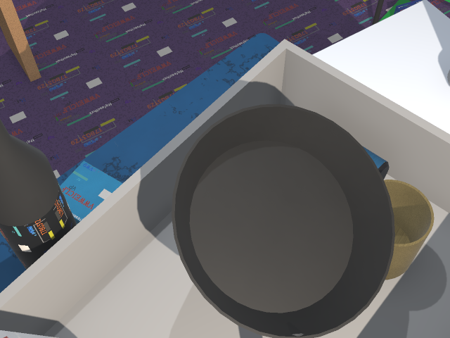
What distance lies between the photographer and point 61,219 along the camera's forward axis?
635 millimetres

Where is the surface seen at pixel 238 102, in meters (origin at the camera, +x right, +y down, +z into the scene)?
(0.016, -0.084, 0.747)

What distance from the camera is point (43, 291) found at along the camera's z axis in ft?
2.06

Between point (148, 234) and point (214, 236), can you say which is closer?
point (214, 236)

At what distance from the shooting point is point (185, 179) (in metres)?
0.59

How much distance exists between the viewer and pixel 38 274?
1.971ft

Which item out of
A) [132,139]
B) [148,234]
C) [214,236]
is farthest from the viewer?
[132,139]

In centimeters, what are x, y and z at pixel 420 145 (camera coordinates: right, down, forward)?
(23.7, -2.9, 72.1)

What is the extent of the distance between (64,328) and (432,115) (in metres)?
0.58

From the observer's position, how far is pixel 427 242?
0.74 metres

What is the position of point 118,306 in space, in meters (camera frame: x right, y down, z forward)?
(-0.126, 0.162, 0.701)

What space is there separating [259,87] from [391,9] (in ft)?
5.17

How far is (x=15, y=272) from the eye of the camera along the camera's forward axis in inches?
28.72

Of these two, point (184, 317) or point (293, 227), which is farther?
point (184, 317)

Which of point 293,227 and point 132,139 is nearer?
point 293,227

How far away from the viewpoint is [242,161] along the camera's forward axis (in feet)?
2.11

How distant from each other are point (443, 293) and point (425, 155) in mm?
167

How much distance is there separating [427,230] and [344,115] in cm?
19.3

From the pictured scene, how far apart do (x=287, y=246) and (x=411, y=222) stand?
18.6 centimetres

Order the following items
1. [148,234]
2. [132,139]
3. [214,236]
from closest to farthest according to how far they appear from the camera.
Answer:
[214,236]
[148,234]
[132,139]

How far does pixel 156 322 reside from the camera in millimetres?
691

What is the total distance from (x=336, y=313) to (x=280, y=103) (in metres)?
0.36

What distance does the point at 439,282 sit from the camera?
2.348 ft
